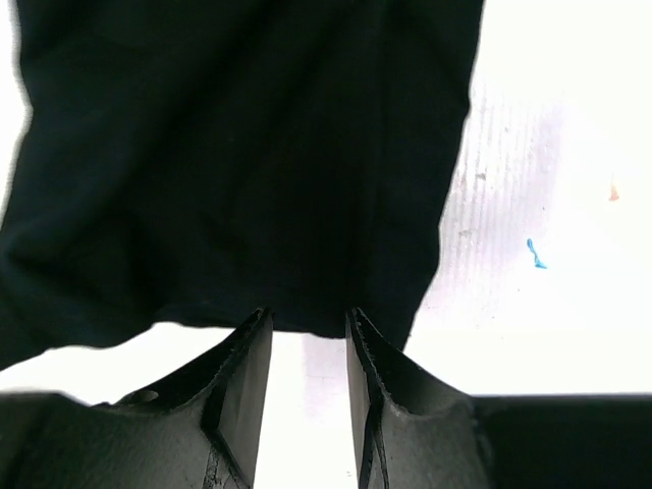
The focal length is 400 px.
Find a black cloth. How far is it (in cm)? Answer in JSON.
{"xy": [227, 158], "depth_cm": 15.0}
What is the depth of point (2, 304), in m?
0.14
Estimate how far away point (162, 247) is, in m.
0.16
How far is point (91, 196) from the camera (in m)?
0.14
